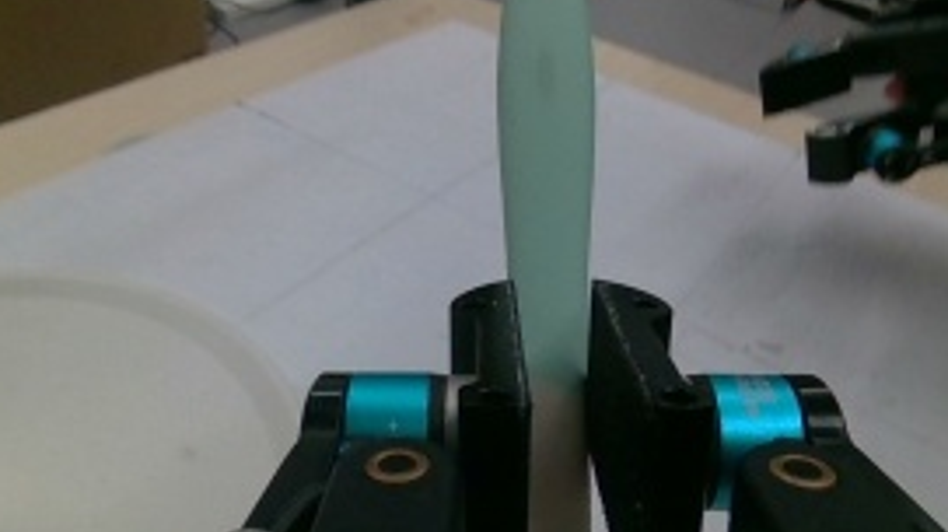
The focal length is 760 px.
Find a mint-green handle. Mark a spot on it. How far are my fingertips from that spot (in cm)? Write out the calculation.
Where the fingertips would meet: pixel (544, 361), depth ≈ 11.4 cm
Mint-green handle: pixel (543, 26), depth ≈ 13.0 cm
Forward = object depth − fingertip depth = 13.0 − 11.4 = 1.6 cm
Right of the fingertips ≈ 0.1 cm
Down from the fingertips ≈ -5.7 cm
Distance = √(forward² + right² + down²) = √(1.6² + 0.1² + (-5.7)²) = 5.9 cm
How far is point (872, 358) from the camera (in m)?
0.311
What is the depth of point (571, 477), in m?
0.097
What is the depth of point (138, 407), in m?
0.230
